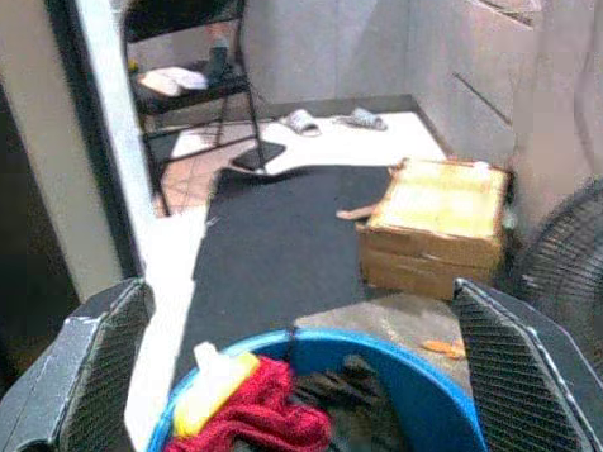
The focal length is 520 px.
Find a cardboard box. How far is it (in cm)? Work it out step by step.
Position in the image: (433, 233)
Endpoints: (368, 223), (500, 233)
Apparent size = √((500 - 368)² + (233 - 223)²) = 132 px
Real size ≈ 29.3 cm
Depth = focal length · real size / apparent size = 520 · 29.3 / 132 = 115.4 cm
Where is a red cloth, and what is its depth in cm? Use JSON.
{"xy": [289, 433], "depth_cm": 44.7}
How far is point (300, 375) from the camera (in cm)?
56.1
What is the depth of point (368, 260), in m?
1.310
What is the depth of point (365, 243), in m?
1.285
